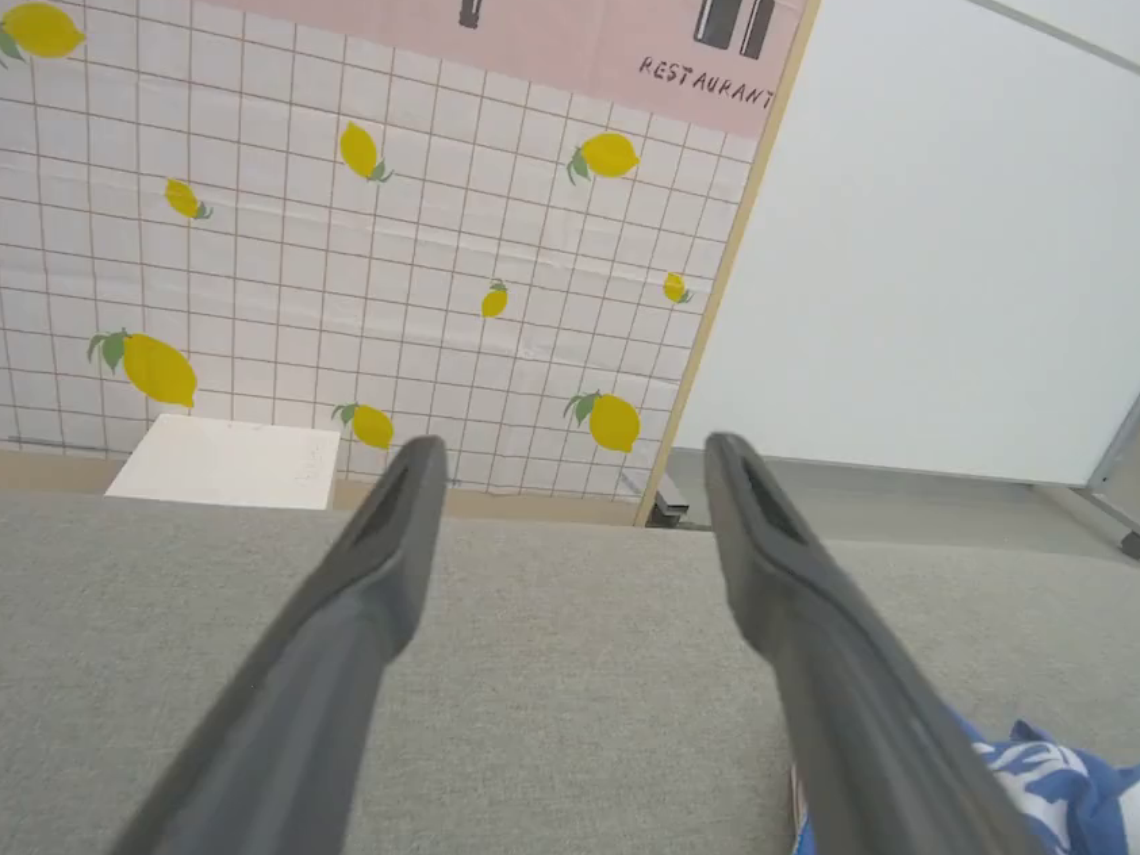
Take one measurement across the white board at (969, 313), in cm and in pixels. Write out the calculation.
Actual span ≈ 70.2 cm
Edges: (917, 468), (1063, 42)
Span in the image = √((1063 − 917)² + (468 − 42)²) = 450 px
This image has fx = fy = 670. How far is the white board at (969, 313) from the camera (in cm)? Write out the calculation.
Distance from the camera = focal length × actual span / span in the image = 670 × 70.2 / 450 = 104.5 cm
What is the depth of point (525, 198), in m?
0.722
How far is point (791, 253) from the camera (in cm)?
98.1
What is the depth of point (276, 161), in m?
0.662
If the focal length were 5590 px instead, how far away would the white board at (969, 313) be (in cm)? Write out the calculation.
Distance from the camera = focal length × actual span / span in the image = 5590 × 70.2 / 450 = 872.0 cm
